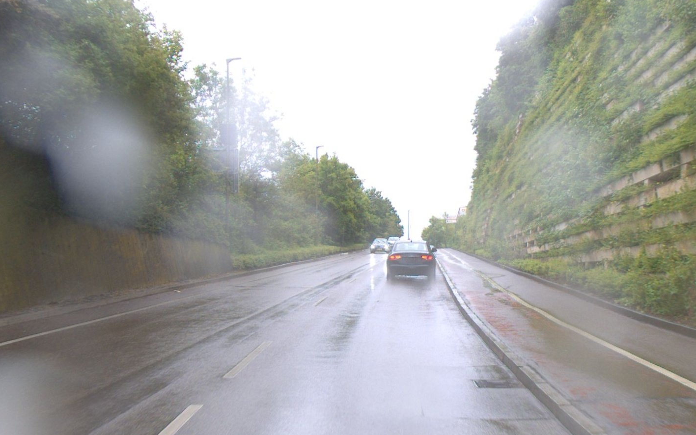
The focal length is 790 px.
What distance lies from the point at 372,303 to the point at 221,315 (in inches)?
159

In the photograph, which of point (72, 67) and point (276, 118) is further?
point (276, 118)

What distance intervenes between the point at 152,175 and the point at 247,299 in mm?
6178

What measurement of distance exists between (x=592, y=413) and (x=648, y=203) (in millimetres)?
12905

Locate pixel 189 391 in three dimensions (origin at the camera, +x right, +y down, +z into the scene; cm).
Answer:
(-157, 164, 793)

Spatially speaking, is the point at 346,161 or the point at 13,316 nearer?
the point at 13,316

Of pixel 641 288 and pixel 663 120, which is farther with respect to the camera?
pixel 663 120

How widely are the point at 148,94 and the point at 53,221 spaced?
3.47 metres

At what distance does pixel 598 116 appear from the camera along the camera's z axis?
1101 inches

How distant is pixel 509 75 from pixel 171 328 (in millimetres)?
59291

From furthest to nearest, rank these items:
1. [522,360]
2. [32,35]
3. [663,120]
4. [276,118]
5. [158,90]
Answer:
[276,118]
[663,120]
[158,90]
[32,35]
[522,360]

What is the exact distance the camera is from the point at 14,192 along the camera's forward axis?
1643cm

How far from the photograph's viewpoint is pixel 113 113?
52.1ft

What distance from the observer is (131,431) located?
20.4 ft

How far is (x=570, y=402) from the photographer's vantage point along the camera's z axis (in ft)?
22.2

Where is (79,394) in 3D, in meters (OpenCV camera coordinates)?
(-2.59, 1.63, 7.77)

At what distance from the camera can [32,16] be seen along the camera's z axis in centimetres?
1234

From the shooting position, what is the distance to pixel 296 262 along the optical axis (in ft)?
137

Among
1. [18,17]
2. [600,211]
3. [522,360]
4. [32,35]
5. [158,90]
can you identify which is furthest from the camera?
[600,211]

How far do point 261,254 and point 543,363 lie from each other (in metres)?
27.7

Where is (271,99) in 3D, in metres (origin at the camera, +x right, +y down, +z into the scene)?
(-3.81, -5.63, 40.09)

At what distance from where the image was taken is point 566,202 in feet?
88.1

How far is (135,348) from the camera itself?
1098 cm
